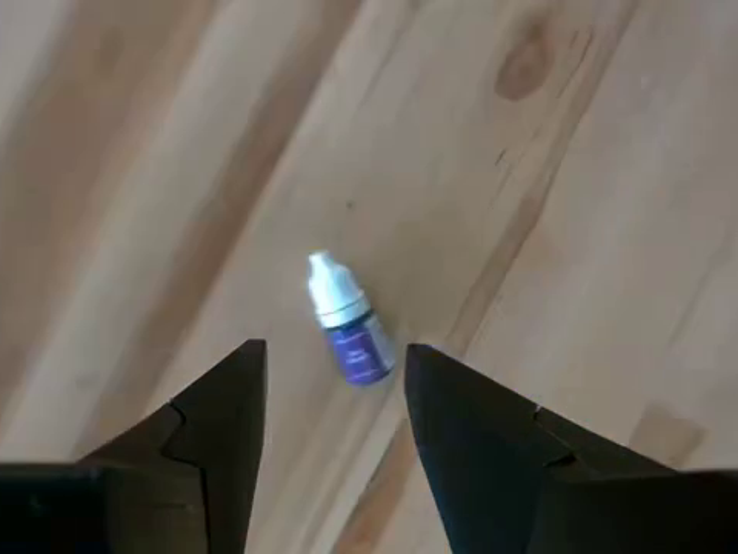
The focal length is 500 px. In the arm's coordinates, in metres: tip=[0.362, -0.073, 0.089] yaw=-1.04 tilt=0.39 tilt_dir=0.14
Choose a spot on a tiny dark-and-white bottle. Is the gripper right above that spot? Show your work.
Tiny dark-and-white bottle: pixel (346, 320)
Where the gripper would land: (293, 334)
Gap right in the picture: about 0.017 m
Gap up in the picture: about 0.006 m
Picture right, in the arm's axes = (cos(yaw), sin(yaw)) = (cos(-1.04), sin(-1.04)) = (0.506, -0.862)
Picture up, in the arm's axes = (-sin(yaw), cos(yaw)) = (0.862, 0.506)
Move = gap right * picture right + gap up * picture up = 0.017 * (0.506, -0.862) + 0.006 * (0.862, 0.506) = (0.014, -0.012) m
Goal = tip + move = (0.362, -0.073) + (0.014, -0.012) = (0.376, -0.085) m
Distance to move = sqrt(0.014^2 + (-0.012)^2) = 0.018 m
Lined up (within 0.02 m)? 0.018 < 0.02, so yes
